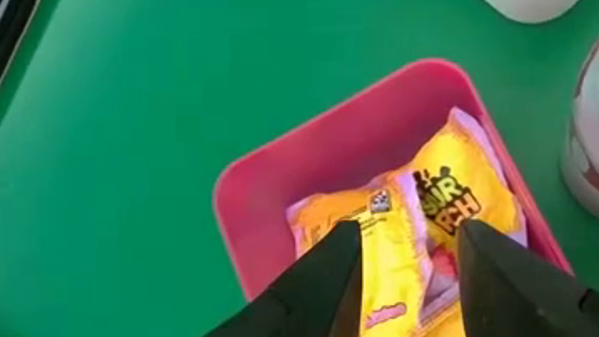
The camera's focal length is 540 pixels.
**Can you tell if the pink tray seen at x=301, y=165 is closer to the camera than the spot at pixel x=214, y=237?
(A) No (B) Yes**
B

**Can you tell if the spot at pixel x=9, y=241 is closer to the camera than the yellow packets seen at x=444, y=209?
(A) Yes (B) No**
B

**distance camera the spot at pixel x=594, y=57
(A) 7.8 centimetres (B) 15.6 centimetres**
B

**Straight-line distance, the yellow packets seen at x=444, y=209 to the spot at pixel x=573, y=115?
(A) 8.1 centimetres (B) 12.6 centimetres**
A

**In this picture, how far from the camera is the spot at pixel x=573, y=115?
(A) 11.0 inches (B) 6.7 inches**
B

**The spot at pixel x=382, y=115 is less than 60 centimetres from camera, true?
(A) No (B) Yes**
B

